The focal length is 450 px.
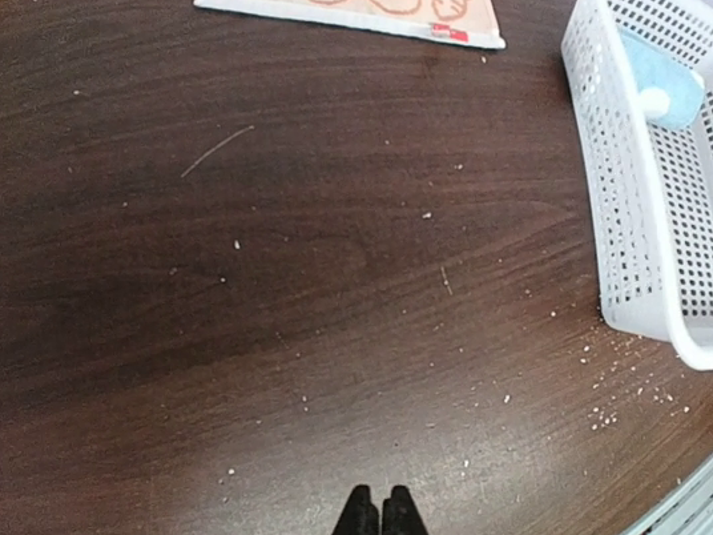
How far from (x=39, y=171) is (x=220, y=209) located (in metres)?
0.120

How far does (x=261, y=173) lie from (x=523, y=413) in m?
0.230

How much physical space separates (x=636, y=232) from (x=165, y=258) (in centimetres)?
29.1

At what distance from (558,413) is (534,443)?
0.029m

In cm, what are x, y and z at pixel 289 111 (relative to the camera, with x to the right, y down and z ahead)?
(-4.4, -10.1, 27.6)

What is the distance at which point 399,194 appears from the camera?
0.284m

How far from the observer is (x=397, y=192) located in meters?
0.285

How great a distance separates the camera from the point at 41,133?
8.90 inches

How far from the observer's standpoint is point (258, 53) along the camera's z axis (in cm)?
27.9

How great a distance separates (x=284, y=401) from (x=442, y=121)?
0.714ft

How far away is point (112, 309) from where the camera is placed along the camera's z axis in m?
0.221

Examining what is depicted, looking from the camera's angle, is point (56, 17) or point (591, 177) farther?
point (591, 177)

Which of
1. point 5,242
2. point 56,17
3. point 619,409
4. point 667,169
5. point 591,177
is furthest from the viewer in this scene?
point 667,169

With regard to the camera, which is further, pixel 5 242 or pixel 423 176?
pixel 423 176

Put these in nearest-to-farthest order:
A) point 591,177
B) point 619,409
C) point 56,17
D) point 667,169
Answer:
point 56,17 → point 619,409 → point 591,177 → point 667,169

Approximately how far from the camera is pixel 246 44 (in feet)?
0.912

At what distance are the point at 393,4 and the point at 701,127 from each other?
368mm

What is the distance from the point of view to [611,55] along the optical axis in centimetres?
26.1

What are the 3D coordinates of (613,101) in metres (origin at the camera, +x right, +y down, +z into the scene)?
(0.183, -0.120, 0.269)

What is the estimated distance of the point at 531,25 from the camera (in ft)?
1.209

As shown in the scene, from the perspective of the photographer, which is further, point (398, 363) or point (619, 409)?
point (619, 409)

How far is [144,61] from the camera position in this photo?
255mm

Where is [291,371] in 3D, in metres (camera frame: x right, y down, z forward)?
(-0.036, 0.058, 0.242)
